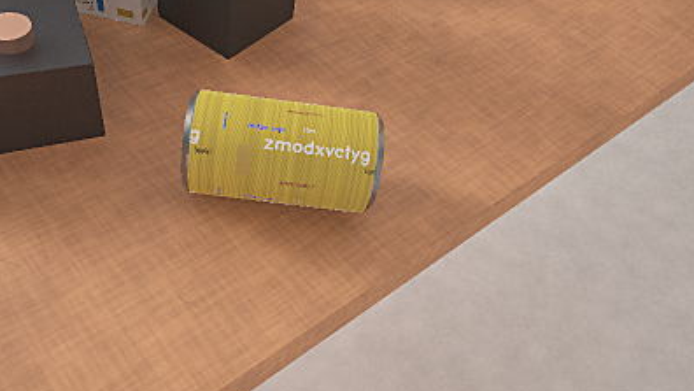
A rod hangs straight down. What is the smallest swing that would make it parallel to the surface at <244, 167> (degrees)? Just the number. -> 24
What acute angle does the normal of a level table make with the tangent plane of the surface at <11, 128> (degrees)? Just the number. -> 0
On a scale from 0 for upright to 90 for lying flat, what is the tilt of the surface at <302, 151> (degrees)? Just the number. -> 49
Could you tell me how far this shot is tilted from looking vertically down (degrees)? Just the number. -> 42
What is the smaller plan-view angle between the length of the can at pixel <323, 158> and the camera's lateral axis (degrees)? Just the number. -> 1
